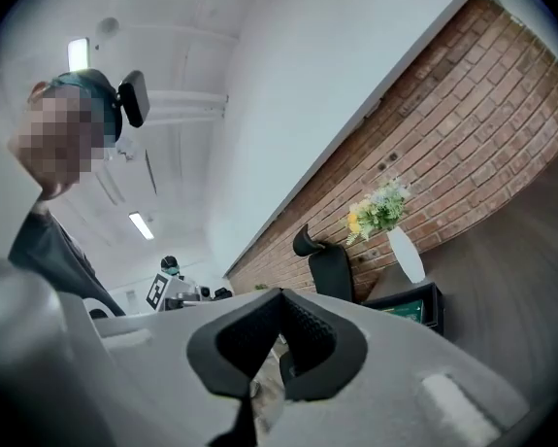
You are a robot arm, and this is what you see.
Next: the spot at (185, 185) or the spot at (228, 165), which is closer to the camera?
The spot at (228, 165)
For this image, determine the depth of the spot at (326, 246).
0.81 meters
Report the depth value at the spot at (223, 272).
3.37 meters
